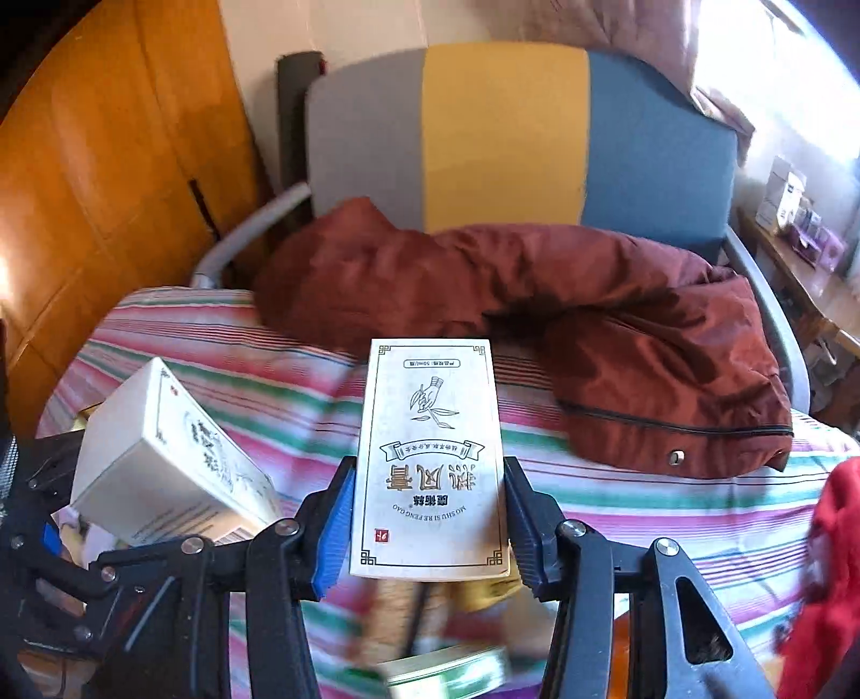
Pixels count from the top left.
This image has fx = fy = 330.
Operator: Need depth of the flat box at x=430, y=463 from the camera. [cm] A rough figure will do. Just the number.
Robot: 11
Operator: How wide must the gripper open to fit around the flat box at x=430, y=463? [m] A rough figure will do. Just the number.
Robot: 0.05
